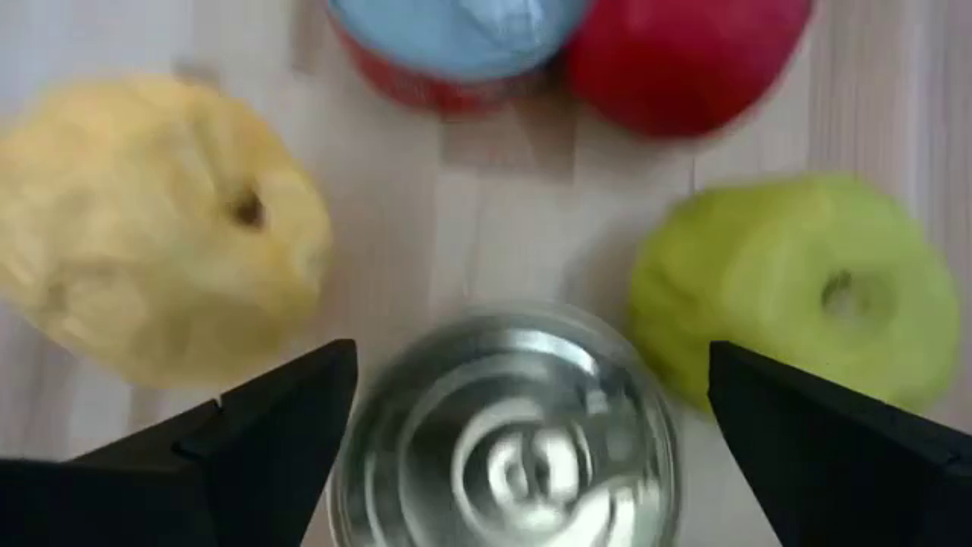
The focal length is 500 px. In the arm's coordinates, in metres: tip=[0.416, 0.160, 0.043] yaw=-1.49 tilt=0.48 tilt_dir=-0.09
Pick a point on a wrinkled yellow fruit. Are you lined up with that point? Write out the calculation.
Wrinkled yellow fruit: at (152, 228)
Going straight down, the gripper lands at: (528, 357)
Offset right in the image ≈ -0.078 m
Offset up in the image ≈ 0.026 m
Image right, in the arm's axes = (cos(yaw), sin(yaw)) = (cos(-1.49), sin(-1.49)) = (0.081, -0.997)
Image up, in the arm's axes = (-sin(yaw), cos(yaw)) = (0.997, 0.081)
Move = offset right × image right + offset up × image up = -0.078 × (0.081, -0.997) + 0.026 × (0.997, 0.081) = (0.020, 0.080) m
Goal = tip + move = (0.416, 0.160) + (0.020, 0.080) = (0.436, 0.240) m
Length of the move = √(0.020² + 0.080²) = 0.082 m
Lined up (within 0.02 m)? 0.082 ≥ 0.02, so no
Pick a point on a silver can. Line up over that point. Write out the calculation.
Silver can: at (509, 441)
Going straight down, the gripper lands at: (528, 357)
Offset right in the image ≈ -0.005 m
Offset up in the image ≈ -0.019 m
Image right, in the arm's axes = (cos(yaw), sin(yaw)) = (cos(-1.49), sin(-1.49)) = (0.081, -0.997)
Image up, in the arm's axes = (-sin(yaw), cos(yaw)) = (0.997, 0.081)
Move = offset right × image right + offset up × image up = -0.005 × (0.081, -0.997) + (-0.019) × (0.997, 0.081) = (-0.019, 0.003) m
Goal = tip + move = (0.416, 0.160) + (-0.019, 0.003) = (0.397, 0.163) m
Length of the move = √((-0.019)² + 0.003²) = 0.019 m
Already lined up (within 0.02 m)? 0.019 < 0.02, so yes
